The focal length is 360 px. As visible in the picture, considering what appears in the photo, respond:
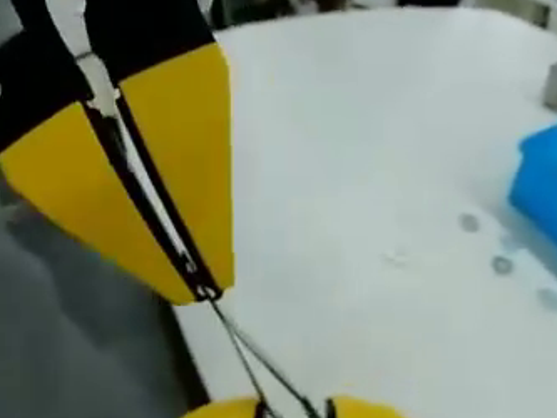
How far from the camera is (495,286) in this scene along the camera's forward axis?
18.7 cm

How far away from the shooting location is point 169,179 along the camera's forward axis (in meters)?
0.06

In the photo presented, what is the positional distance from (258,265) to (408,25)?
2.091 feet

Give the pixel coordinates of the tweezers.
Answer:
[275, 373]

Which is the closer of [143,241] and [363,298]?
[143,241]

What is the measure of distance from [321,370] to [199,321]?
0.239 ft

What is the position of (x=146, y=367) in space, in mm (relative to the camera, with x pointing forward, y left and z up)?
(169, 72, -85)

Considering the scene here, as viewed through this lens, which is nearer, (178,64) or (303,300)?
(178,64)

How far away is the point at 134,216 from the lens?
0.201 feet

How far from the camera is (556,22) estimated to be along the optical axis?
62.69 inches

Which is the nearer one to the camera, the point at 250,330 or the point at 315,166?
the point at 250,330

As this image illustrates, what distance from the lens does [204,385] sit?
162 millimetres

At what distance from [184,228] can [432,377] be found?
0.15m

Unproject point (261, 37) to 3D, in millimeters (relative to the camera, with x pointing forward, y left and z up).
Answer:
(576, 32, 304)

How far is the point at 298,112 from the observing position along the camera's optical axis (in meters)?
0.35

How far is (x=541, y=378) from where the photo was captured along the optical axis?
138mm

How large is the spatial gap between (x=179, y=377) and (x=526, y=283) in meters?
0.22

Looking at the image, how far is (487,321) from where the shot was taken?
0.17 m
